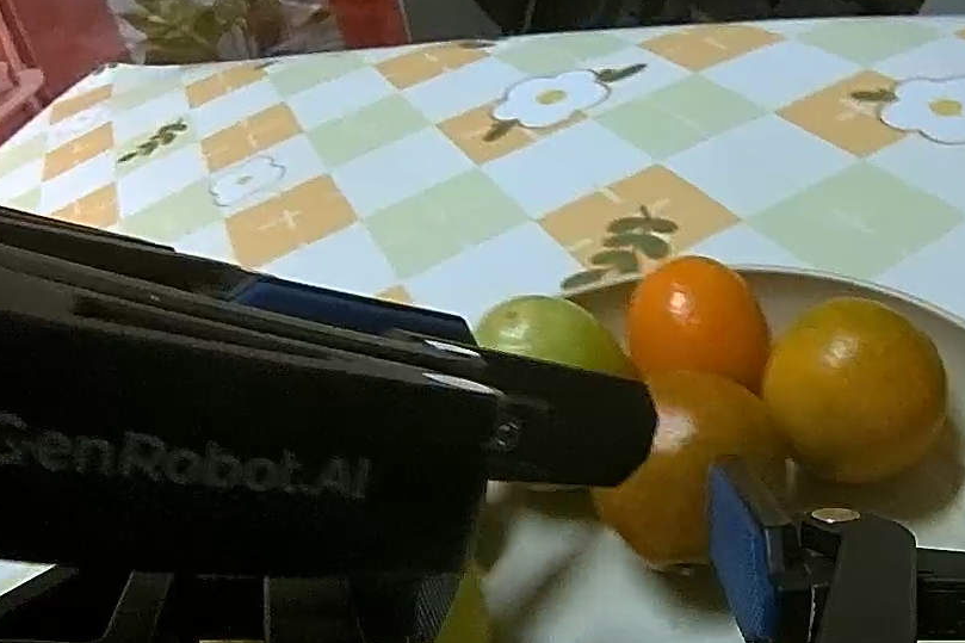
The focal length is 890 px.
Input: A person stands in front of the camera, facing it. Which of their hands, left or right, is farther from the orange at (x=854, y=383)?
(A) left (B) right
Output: B
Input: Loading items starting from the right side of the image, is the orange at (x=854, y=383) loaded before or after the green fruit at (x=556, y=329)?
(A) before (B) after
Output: A
